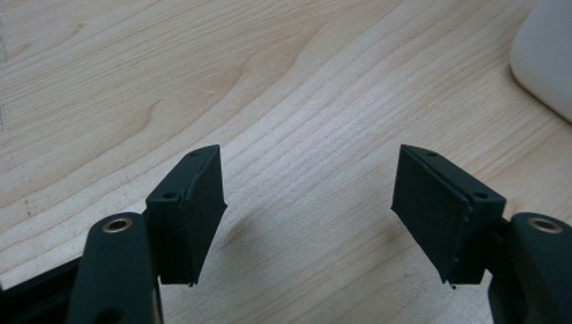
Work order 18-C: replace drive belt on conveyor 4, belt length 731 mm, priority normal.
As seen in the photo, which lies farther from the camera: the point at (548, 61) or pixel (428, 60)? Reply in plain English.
Pixel (428, 60) sits farther back.

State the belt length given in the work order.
731 mm

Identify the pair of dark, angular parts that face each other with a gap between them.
They are the jaws of a gripper.

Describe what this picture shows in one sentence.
Two dark gripper jaws are held open above a pale wood-grain surface, with the rounded corner of a white object at the upper right.

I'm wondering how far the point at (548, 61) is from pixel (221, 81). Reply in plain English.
Straight line: 14.8 centimetres.

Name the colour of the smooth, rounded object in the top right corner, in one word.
White

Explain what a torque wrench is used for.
It is used to tighten a bolt or nut to a specific torque.

